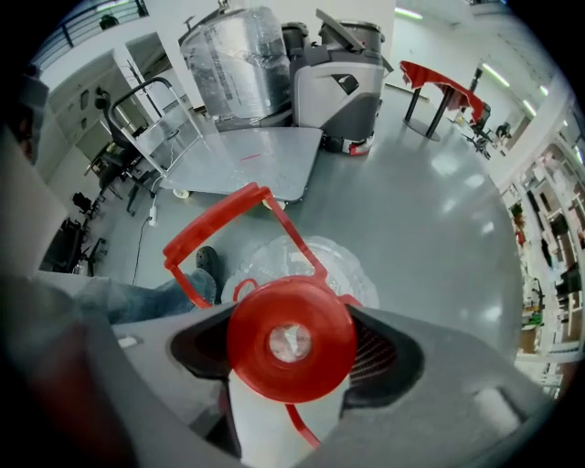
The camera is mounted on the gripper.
| the spot at (232, 112) depth estimate | 82.8 cm |
| the spot at (307, 123) range from camera | 80.1 cm |
| the spot at (416, 190) distance from lens | 75.8 cm |
| the spot at (406, 198) observed depth | 73.5 cm |
| estimated 3D distance, the spot at (272, 215) to the spot at (416, 190) | 100.2 cm |
| additional distance the spot at (379, 137) beyond the spot at (245, 249) | 33.6 cm |
| distance camera to the spot at (272, 215) | 75.5 cm |
